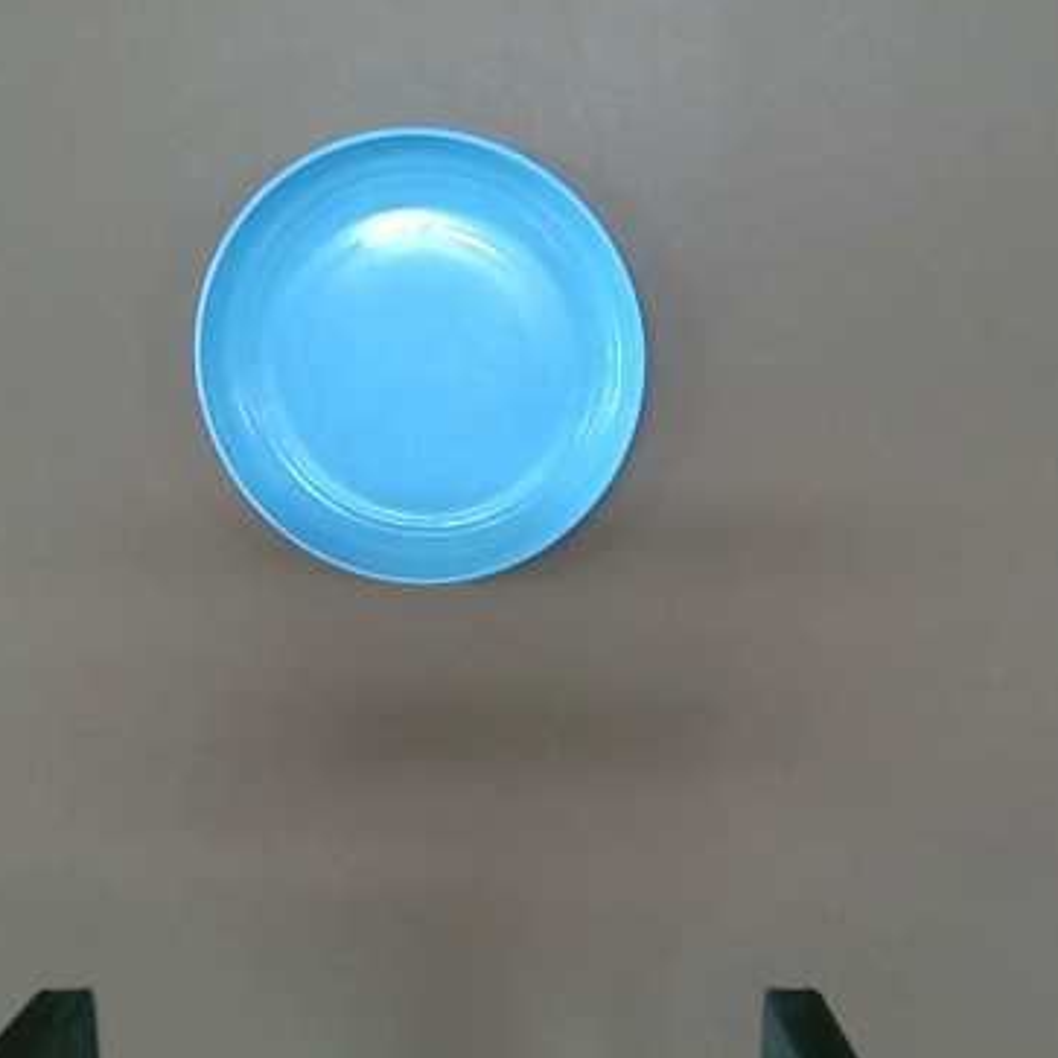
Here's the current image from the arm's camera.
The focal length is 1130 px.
Prompt: Would the blue plate near column 421, row 357 go between two walls 0.098 m apart?
Response: nope

Prompt: In this picture, how far from the camera is the blue plate near column 421, row 357? In m, please. Round it.
Response: 0.51 m

